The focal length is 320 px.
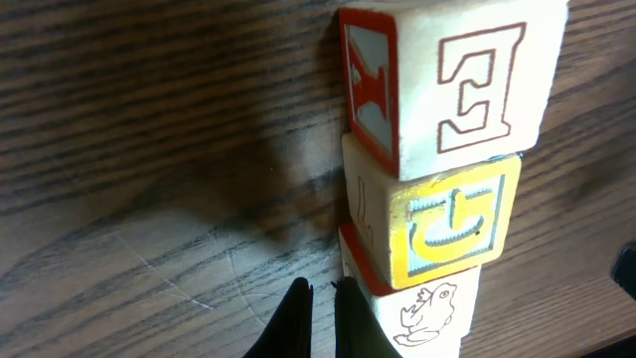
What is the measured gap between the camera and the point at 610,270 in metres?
0.157

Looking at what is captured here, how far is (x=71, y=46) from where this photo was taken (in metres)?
0.063

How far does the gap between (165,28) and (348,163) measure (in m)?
0.051

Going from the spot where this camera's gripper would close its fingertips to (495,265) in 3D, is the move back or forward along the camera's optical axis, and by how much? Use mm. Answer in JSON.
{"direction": "forward", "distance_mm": 37}

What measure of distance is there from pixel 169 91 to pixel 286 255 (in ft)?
0.192

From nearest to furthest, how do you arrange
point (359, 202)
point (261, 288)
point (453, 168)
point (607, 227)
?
point (453, 168) → point (359, 202) → point (261, 288) → point (607, 227)

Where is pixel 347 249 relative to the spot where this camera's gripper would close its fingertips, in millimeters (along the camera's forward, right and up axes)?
(-1, 9, 13)

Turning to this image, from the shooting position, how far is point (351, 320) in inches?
2.68

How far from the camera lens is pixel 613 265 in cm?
15.5

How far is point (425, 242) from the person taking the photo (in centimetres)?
6.9

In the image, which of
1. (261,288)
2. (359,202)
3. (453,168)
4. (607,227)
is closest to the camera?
(453,168)

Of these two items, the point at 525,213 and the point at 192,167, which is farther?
the point at 525,213

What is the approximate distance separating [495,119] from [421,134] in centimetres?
1.4

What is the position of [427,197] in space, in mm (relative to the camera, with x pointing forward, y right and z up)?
(63, 21, -3)

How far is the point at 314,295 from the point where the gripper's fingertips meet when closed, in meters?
0.022

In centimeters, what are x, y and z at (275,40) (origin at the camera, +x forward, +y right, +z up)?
(7.1, -0.9, 3.1)

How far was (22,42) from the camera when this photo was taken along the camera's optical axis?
61mm

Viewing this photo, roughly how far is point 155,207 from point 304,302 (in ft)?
0.150

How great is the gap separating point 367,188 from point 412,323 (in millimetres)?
39

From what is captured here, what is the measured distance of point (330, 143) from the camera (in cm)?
8.7

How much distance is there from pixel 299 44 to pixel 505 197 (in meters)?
0.055

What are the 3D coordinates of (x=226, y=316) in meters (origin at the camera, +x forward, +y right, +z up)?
(0.110, -0.032, -0.047)

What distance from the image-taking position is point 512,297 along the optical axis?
0.148 meters

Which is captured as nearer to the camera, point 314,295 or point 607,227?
point 314,295

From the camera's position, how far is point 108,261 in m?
0.089

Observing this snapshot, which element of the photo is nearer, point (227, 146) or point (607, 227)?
point (227, 146)

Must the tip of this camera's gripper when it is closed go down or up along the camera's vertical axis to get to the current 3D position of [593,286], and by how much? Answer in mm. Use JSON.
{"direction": "down", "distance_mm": 21}
